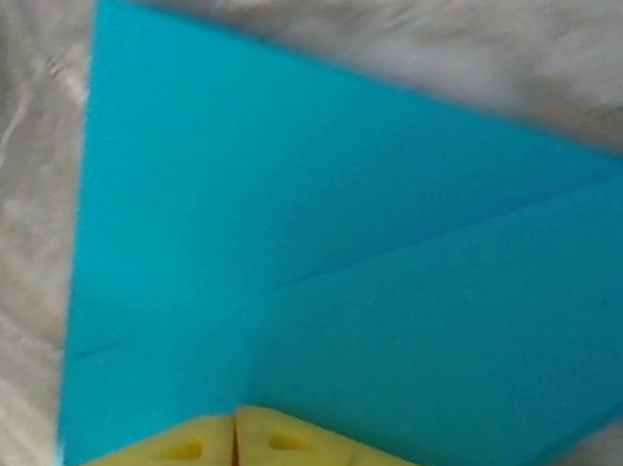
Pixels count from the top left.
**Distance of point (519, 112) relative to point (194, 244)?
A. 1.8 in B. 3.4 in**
A

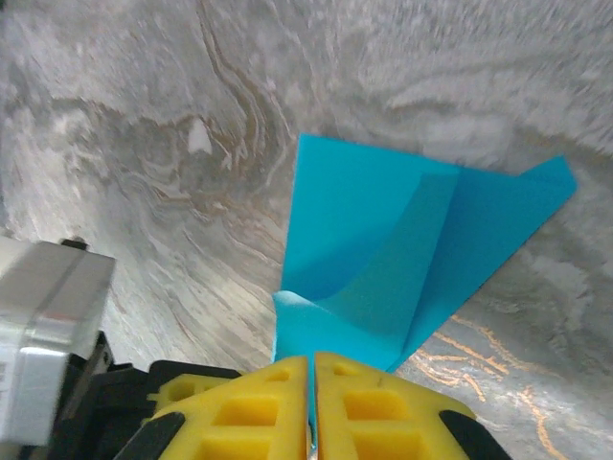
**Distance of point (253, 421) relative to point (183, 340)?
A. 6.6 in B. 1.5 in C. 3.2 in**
A

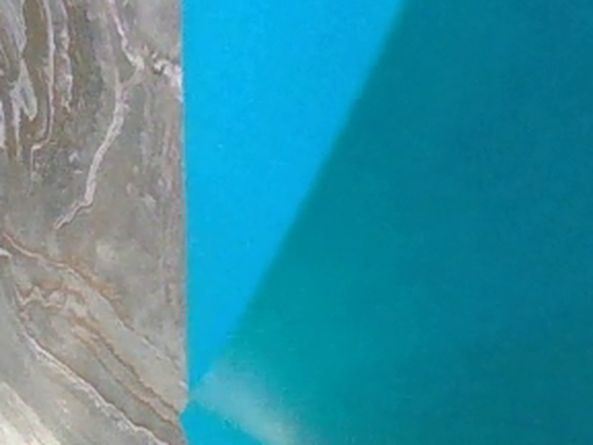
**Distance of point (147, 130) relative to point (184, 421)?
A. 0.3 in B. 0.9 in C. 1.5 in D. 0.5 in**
C

